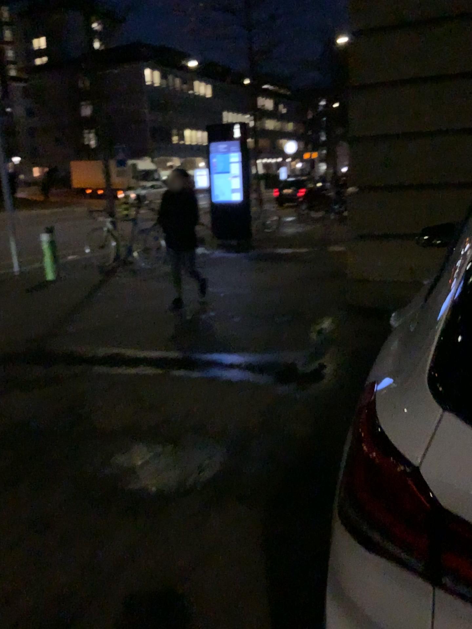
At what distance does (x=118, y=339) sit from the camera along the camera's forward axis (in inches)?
191

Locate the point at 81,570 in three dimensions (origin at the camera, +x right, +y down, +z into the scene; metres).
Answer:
(-0.59, 1.01, 2.02)

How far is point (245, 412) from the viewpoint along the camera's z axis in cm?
336

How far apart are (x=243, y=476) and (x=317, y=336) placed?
233cm

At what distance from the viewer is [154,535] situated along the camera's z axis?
7.24 ft

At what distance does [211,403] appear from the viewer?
351 centimetres

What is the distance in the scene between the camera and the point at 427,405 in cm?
84

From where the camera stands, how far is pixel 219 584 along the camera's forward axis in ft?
6.33

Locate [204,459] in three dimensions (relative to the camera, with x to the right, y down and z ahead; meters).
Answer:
(-0.16, 0.81, 2.80)

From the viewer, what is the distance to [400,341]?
115cm

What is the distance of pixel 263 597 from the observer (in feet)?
6.14

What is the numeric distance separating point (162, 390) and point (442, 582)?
304 cm

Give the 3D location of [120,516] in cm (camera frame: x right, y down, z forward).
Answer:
(-51, 93, 234)

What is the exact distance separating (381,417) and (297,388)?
113 inches

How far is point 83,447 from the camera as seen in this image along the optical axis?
116 inches
